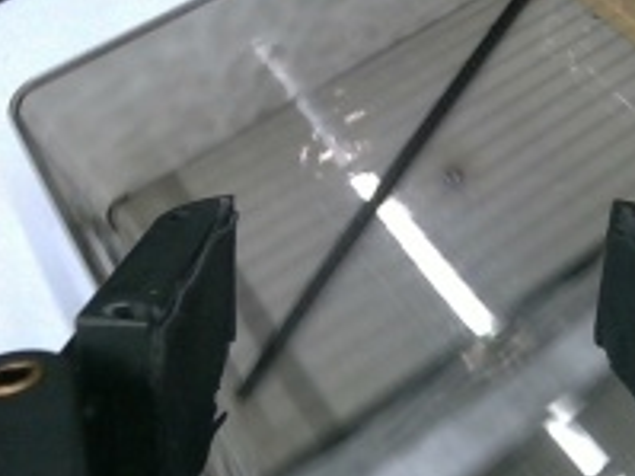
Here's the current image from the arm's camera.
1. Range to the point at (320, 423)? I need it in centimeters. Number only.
24.4
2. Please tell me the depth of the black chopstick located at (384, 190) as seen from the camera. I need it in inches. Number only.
11.1
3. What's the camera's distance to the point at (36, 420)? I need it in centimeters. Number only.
6.3
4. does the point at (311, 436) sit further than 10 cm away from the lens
Yes
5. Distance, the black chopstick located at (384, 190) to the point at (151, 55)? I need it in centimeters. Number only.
10.4
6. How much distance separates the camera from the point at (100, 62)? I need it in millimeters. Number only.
240
